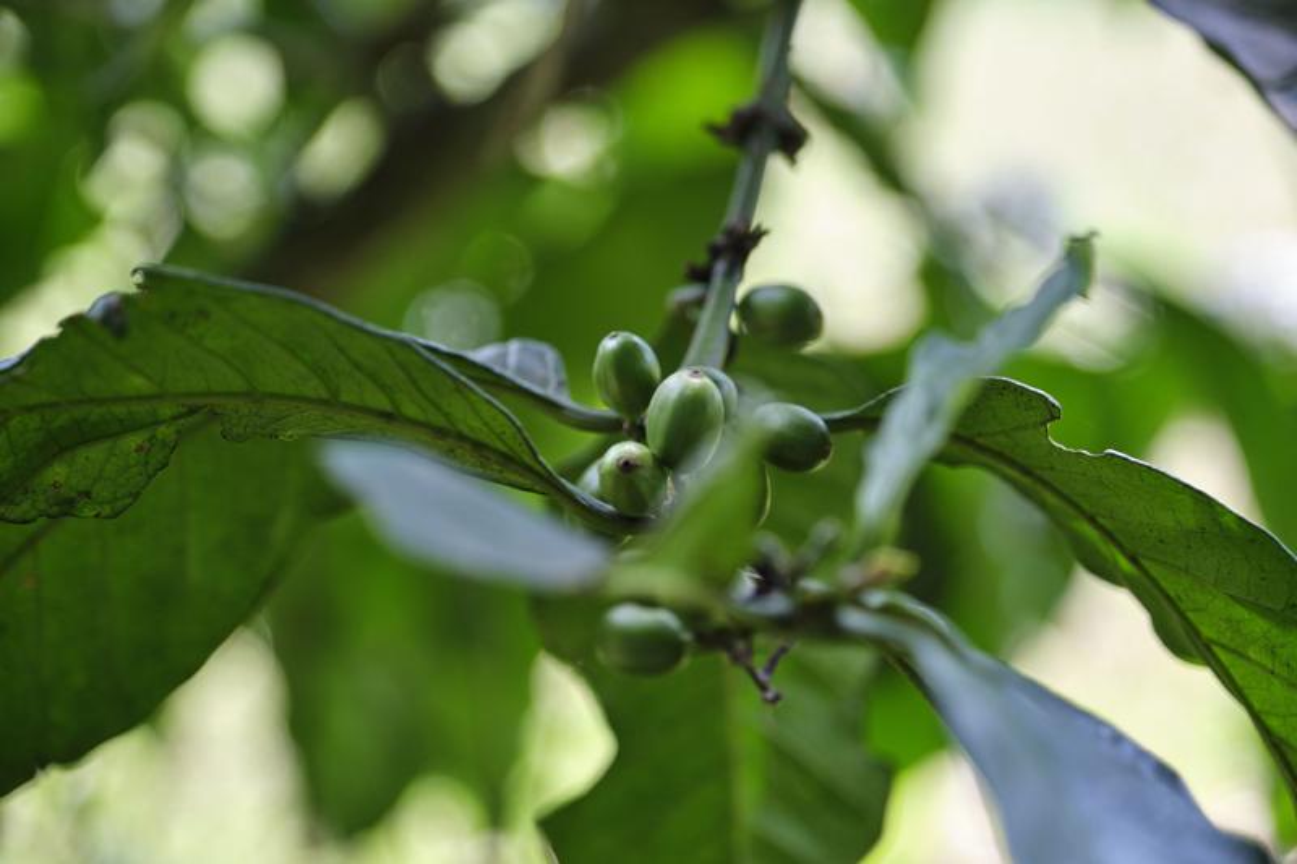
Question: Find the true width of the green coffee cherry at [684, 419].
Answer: Looks like 1.0 centimetres.

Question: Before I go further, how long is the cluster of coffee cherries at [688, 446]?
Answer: 5.6 centimetres end to end.

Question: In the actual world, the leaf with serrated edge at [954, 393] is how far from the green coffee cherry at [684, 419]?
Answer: I get 4.1 centimetres.

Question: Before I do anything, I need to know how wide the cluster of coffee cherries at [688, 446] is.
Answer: I'd put it at 3.2 centimetres.

